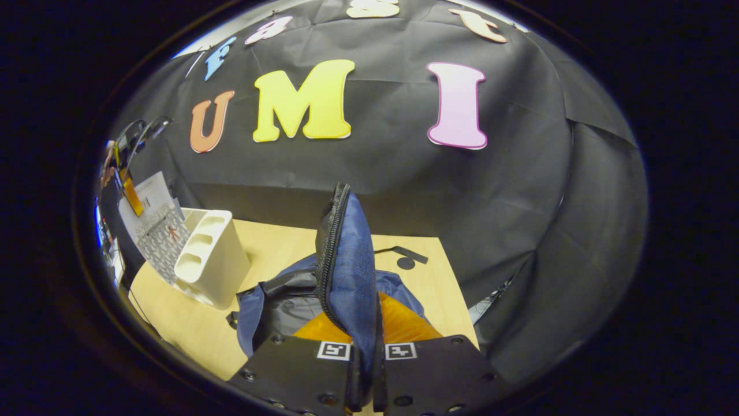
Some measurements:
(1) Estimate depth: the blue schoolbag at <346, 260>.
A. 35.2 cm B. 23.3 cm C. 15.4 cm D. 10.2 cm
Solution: D
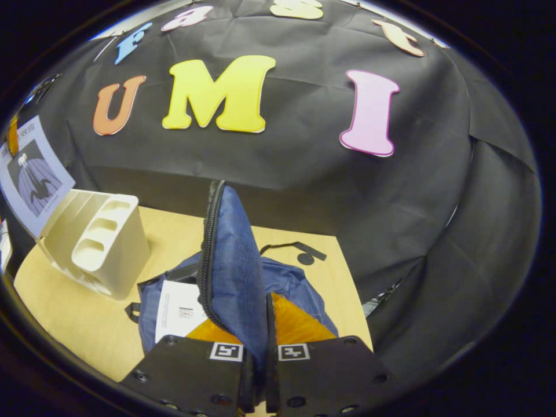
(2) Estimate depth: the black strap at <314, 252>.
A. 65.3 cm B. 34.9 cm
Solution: A
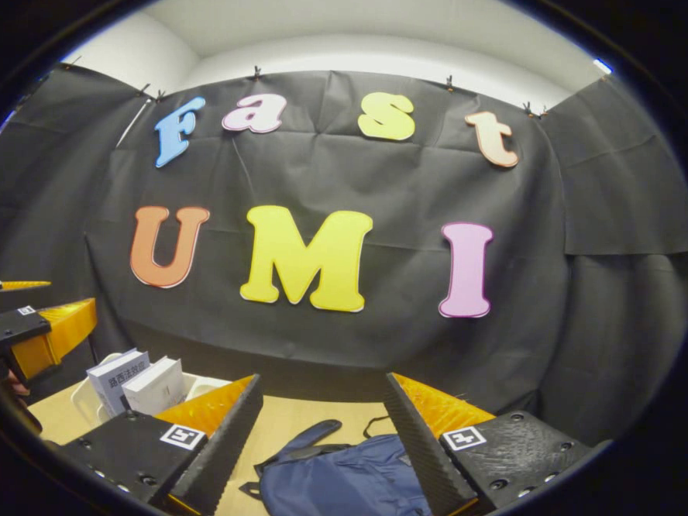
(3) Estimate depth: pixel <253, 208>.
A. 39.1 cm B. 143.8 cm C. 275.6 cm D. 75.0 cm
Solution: D
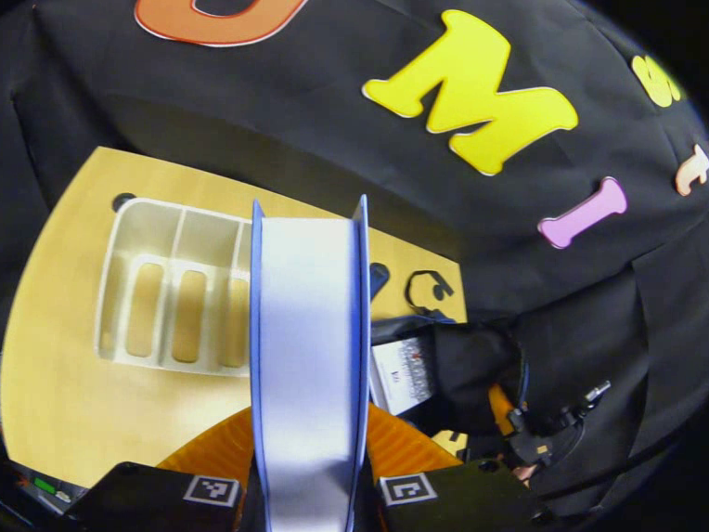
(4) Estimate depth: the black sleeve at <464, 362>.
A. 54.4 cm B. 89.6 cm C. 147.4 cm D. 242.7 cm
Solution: A
